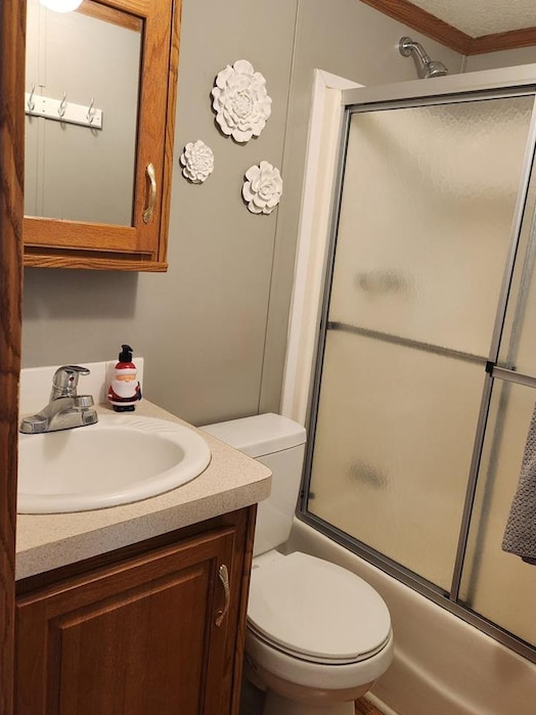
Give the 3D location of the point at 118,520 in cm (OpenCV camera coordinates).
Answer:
(-25, 27, 101)

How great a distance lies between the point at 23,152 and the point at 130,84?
910 millimetres

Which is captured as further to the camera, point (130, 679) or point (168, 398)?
point (168, 398)

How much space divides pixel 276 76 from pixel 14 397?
1.45 meters

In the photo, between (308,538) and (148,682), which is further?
(308,538)

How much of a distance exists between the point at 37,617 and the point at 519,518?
971mm

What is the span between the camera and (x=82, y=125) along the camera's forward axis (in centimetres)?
135

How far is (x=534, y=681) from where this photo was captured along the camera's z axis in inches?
59.5

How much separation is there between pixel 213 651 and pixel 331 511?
3.04 feet

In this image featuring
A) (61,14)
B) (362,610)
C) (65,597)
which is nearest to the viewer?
(65,597)

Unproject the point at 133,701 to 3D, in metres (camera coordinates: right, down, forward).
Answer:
(-0.25, 0.64, 1.13)

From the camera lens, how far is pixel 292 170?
6.09 ft

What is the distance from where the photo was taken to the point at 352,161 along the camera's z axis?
1967 mm

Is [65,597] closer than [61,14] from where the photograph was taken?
Yes

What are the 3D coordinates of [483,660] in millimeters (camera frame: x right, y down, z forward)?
(588, 826, 1613)

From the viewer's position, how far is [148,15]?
133 cm

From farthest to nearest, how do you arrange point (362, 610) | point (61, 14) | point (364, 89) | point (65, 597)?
point (364, 89) → point (362, 610) → point (61, 14) → point (65, 597)

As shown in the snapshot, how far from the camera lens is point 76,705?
3.43ft

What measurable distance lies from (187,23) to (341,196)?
2.38 feet

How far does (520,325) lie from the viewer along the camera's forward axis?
1.54 metres

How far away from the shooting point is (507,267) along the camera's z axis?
1540 millimetres

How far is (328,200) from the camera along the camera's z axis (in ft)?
6.58

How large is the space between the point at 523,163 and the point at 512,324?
1.36 ft
